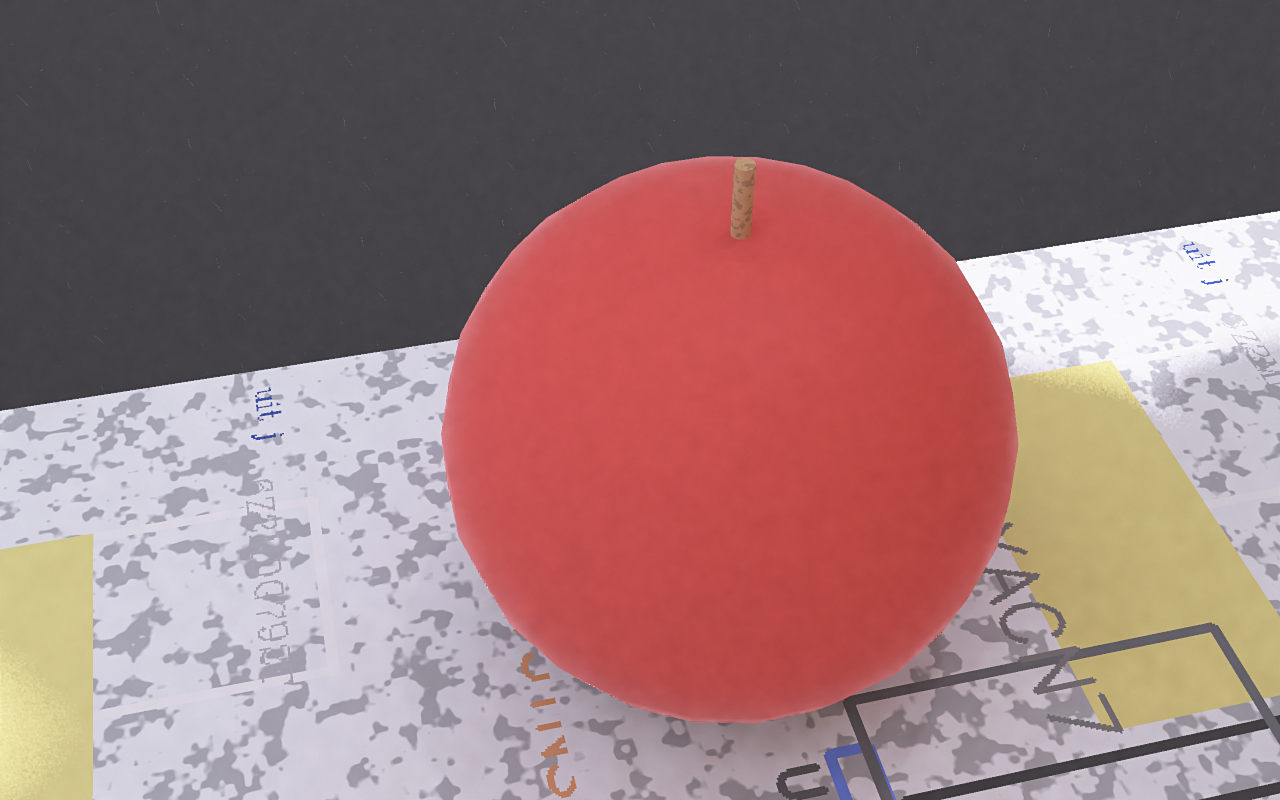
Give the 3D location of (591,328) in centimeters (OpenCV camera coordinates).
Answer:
(-0.6, -0.8, 18.6)

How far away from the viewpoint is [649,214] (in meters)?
0.195

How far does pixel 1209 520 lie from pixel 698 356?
113 mm

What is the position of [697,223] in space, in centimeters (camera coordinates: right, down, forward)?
(0.7, -2.1, 19.2)

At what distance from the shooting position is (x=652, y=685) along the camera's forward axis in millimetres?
195

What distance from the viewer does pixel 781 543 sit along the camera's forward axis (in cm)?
17.9

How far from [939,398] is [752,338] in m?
0.024

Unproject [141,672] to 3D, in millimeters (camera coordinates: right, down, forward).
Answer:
(-72, 40, 230)

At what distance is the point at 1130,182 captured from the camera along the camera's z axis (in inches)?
30.63

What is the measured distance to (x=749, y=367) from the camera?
180 millimetres

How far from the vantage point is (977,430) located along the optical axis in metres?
0.191

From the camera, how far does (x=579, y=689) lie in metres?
0.229

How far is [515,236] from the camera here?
71.0 centimetres

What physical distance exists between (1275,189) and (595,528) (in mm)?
715

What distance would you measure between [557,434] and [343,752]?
0.066 metres

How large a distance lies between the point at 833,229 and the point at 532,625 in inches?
2.43

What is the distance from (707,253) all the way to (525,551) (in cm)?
4.2

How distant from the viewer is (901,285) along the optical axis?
0.190 m
